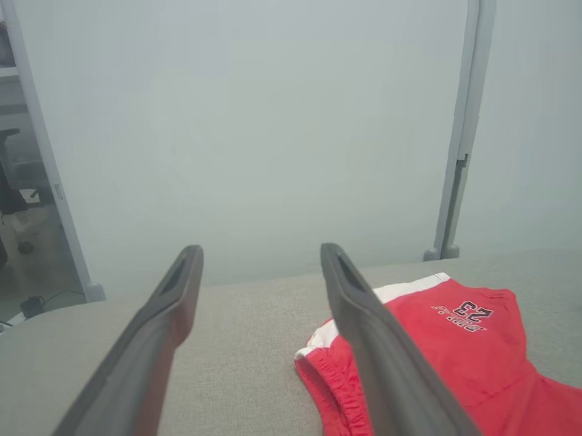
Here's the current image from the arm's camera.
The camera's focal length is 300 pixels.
<question>Checking: how far is the shorts located at (461, 345) from my camera right now? Use cm.</question>
<answer>32.2</answer>
<question>Checking: how far is the spot at (143, 40) from my camera right now? Use cm.</question>
<answer>56.6</answer>
<question>Checking: how far is the spot at (436, 125) from my camera right now? Use cm.</question>
<answer>76.8</answer>
<question>Checking: how far is the spot at (259, 198) from my camera right now? Use cm.</question>
<answer>73.3</answer>
<question>Checking: how far is the spot at (459, 26) from my camera right now? Use cm.</question>
<answer>70.1</answer>
<question>Checking: how far is the spot at (533, 118) from my camera right now? Use cm.</question>
<answer>80.9</answer>
<question>Using depth, how far is the shorts located at (461, 345) from the spot at (259, 198)? Use cm.</question>
<answer>52.1</answer>
<question>Depth reading at the spot at (36, 363)? Use cm.</question>
<answer>31.4</answer>
